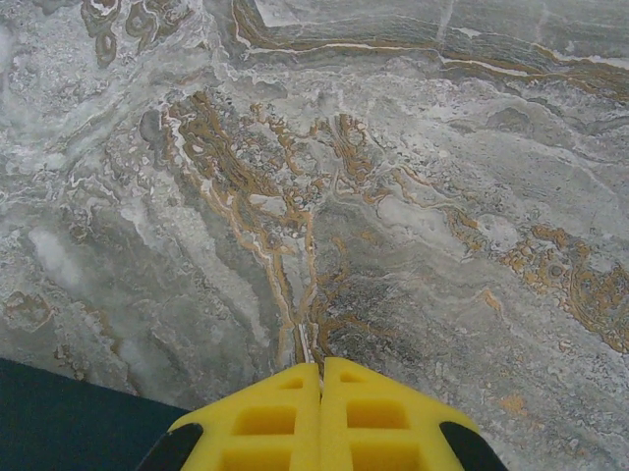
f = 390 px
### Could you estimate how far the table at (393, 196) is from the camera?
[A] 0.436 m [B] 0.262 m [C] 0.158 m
C

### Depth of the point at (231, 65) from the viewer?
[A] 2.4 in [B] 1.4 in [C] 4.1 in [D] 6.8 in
D

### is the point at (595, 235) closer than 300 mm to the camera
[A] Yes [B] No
A

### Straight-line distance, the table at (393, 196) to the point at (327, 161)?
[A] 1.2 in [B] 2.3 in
A

